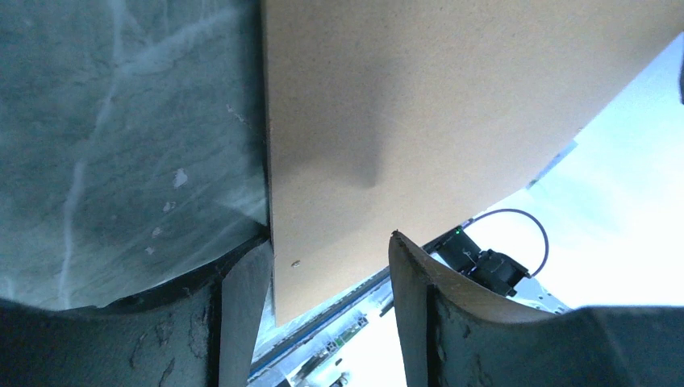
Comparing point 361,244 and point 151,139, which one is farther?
point 361,244

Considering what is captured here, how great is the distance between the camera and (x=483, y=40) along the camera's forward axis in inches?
4.91

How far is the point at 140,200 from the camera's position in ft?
0.28

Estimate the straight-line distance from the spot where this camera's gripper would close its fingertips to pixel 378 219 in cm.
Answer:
7.0

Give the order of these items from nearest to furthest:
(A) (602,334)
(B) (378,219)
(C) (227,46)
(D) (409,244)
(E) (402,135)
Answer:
(A) (602,334), (C) (227,46), (D) (409,244), (E) (402,135), (B) (378,219)

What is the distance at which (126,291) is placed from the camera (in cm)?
11.2

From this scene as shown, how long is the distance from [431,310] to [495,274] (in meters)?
0.54

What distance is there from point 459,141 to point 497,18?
0.255 feet

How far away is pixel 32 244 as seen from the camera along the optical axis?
7.4cm

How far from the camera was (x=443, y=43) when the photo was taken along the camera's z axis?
11.0cm

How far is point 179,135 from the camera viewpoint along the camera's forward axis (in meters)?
0.08

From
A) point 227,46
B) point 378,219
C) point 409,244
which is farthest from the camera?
point 378,219

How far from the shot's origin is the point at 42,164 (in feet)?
0.20

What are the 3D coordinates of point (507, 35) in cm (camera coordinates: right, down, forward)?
(6.4, -6.1, 13.3)

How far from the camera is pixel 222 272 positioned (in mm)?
95

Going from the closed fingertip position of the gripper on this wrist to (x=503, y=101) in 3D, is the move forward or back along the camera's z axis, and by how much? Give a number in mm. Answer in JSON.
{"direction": "forward", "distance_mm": 36}

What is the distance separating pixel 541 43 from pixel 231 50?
0.15m

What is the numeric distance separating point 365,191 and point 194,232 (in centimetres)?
8.1

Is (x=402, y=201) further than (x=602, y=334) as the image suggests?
Yes

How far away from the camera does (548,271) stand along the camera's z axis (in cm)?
80.7

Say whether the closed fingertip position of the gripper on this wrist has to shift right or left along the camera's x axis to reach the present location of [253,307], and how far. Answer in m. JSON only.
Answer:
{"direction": "left", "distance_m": 0.025}

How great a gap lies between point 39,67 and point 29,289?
0.06m

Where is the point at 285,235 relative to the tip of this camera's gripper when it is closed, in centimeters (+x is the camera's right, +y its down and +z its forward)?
(-1.8, 0.0, 0.2)

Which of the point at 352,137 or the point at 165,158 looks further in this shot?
the point at 352,137

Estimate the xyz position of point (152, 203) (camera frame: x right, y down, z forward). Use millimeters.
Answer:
(-48, 2, 89)

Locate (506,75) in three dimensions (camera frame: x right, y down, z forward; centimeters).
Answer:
(7.7, -5.6, 16.1)
